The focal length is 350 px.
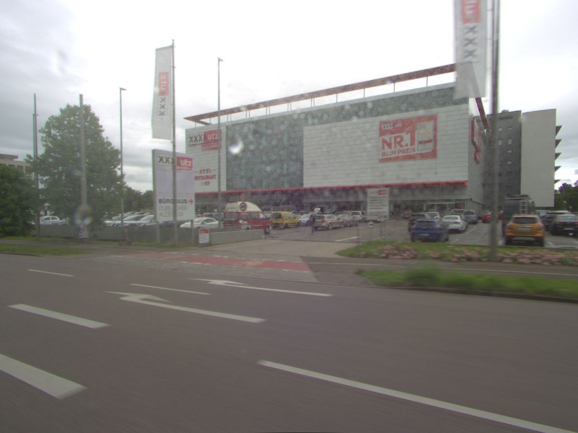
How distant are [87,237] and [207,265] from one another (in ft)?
50.5

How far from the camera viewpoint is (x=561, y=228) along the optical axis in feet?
80.4

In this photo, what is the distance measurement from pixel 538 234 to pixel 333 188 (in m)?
56.9

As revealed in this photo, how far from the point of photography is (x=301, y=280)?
10354 mm

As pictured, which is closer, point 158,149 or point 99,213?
point 158,149

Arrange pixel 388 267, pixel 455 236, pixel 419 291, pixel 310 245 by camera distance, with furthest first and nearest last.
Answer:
1. pixel 455 236
2. pixel 310 245
3. pixel 388 267
4. pixel 419 291

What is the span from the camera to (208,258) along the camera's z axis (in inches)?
611

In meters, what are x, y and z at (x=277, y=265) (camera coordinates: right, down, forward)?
(-0.42, 1.76, 13.26)

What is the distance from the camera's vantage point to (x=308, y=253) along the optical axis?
1702 centimetres

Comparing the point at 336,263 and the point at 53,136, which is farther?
the point at 53,136

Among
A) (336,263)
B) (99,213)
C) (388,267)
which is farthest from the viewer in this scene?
(99,213)

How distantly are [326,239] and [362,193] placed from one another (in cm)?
5453

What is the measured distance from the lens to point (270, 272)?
11807 millimetres

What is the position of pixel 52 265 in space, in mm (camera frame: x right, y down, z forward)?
(-9168, 1818, 13966)

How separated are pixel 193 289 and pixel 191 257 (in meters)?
7.23

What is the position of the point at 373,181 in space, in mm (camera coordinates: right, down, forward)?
(18003, -7070, 75066)

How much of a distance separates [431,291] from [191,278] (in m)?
6.91

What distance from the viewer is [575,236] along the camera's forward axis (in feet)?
79.4

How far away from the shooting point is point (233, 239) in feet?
74.7

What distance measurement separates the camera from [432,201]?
69.2 metres

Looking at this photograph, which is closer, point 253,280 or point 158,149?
point 253,280

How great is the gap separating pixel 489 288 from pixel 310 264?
6.66 meters

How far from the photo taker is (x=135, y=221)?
3491 cm
